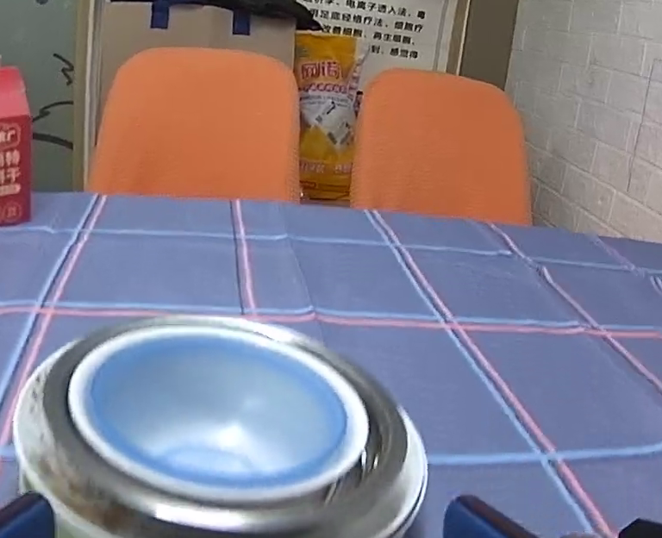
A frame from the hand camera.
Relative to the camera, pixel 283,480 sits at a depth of 20.6 centimeters.
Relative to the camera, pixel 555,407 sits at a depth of 40.1 centimeters.
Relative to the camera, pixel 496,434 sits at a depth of 36.3 centimeters.
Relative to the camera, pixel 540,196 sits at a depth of 145.7 centimeters.
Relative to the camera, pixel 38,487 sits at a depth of 19.9 centimeters.
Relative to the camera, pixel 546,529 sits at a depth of 29.0 centimeters.
